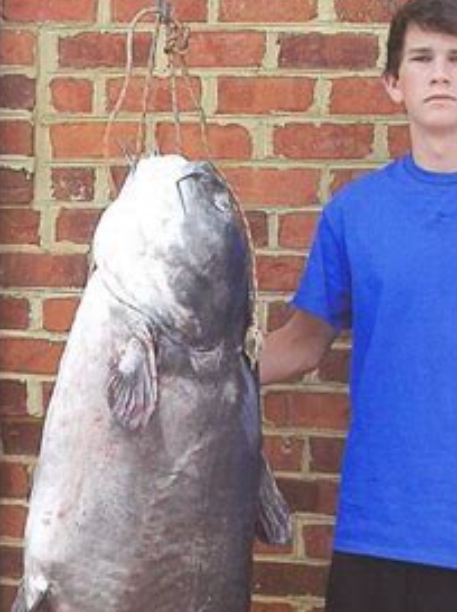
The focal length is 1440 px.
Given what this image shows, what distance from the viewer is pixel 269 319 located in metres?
3.19

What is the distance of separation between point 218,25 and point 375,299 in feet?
2.54

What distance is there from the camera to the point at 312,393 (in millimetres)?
3183

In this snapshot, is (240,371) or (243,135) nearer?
(240,371)

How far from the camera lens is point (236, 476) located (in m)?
2.45

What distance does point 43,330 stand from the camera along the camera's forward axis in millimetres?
3248

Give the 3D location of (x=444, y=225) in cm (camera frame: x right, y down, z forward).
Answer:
(41, -15, 275)

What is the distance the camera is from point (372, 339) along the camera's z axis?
279 cm

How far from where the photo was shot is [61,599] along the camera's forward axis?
2.44 meters

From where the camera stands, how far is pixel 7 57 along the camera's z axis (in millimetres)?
3254

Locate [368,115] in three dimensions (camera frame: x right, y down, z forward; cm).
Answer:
(30, -41, 315)

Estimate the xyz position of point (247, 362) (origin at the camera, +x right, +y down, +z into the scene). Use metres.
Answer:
(0.03, 0.10, 2.45)

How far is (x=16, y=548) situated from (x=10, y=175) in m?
0.85

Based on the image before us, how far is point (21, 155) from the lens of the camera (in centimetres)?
326

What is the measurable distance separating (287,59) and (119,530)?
4.02 feet

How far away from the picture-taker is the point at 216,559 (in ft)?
8.11

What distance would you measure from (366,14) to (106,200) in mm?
695

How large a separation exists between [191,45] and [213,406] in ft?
3.57

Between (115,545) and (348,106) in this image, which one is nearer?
(115,545)

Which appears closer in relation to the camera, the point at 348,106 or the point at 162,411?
the point at 162,411

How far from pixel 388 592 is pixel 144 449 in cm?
68
